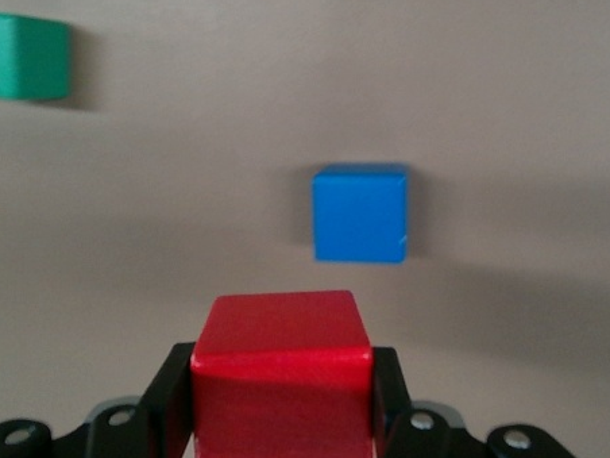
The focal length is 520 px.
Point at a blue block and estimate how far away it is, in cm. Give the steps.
Location: (361, 212)
Opposite edges: (312, 213), (406, 213)
Size in the image = 406 - 312 = 94 px
Actual size ≈ 5.1 cm
Depth = focal length · actual size / size in the image = 520 · 5.1 / 94 = 28.2 cm
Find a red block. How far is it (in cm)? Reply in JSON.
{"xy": [282, 400], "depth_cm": 13.7}
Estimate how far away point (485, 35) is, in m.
0.297
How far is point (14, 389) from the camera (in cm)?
40.3
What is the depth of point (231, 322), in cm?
15.8
